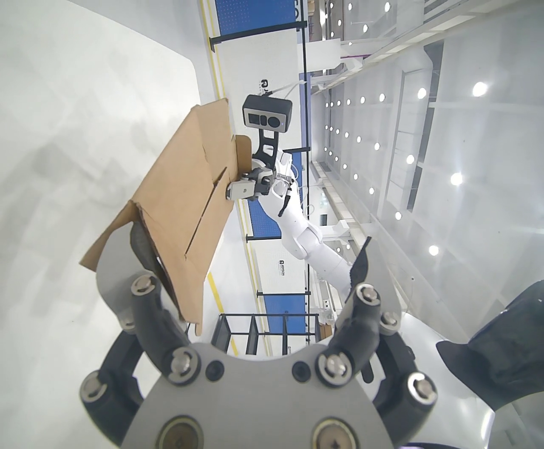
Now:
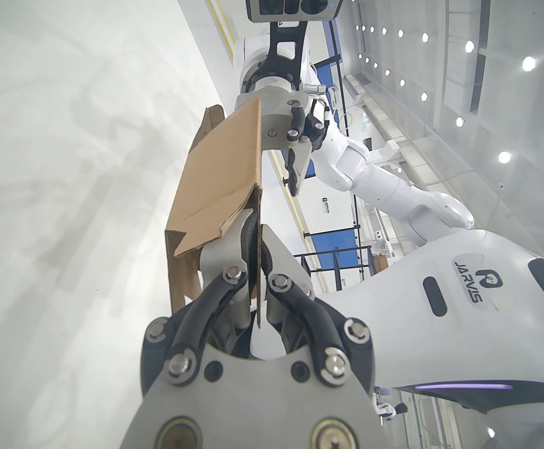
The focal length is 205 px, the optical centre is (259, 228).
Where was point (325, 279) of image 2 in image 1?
[271, 344]
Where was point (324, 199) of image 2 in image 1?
[281, 261]
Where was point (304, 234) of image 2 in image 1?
[257, 293]
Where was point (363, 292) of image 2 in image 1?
hidden
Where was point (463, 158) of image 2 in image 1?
[399, 245]
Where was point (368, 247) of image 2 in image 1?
[316, 315]
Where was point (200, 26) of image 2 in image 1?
[202, 93]
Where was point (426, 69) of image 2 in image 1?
[375, 170]
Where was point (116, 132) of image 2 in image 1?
[124, 181]
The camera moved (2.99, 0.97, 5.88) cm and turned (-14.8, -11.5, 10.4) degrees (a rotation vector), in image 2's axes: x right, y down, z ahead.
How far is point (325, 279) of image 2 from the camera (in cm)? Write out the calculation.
Same point in image 1: (271, 344)
Lens distortion: small
Without the rotation = (271, 344) rotated by (14.8, 11.5, -10.4) degrees = (325, 278)
Parallax in y = 278 - 279 = -1 px, too small to triangulate
Depth ~ 406.1 cm
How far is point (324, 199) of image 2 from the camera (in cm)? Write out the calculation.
Same point in image 1: (281, 261)
Lens distortion: small
Without the rotation = (281, 261) rotated by (14.8, 11.5, -10.4) degrees = (325, 200)
Parallax in x = 325 - 324 = 1 px, too small to triangulate
Depth ~ 357.3 cm
